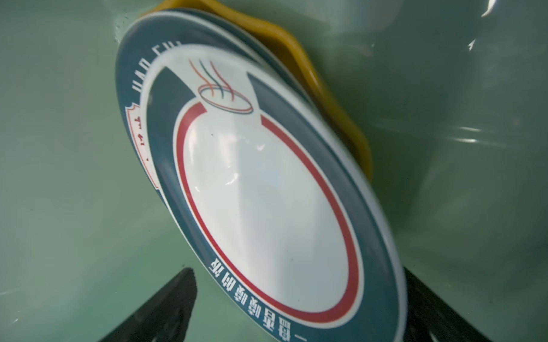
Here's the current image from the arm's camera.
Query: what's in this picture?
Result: Glossy white plates with dark blue-grey rims and a red inner ring lie stacked over a yellow-edged item on a shiny pale green surface, with dark gripper fingers at the bottom edge.
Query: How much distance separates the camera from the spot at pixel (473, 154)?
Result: About 7.3 cm
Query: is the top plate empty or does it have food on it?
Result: empty
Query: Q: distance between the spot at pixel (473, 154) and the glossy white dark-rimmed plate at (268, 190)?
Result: About 8.6 cm
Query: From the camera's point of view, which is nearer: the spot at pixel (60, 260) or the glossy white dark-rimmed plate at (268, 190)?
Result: The glossy white dark-rimmed plate at (268, 190)
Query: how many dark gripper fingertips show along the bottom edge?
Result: two
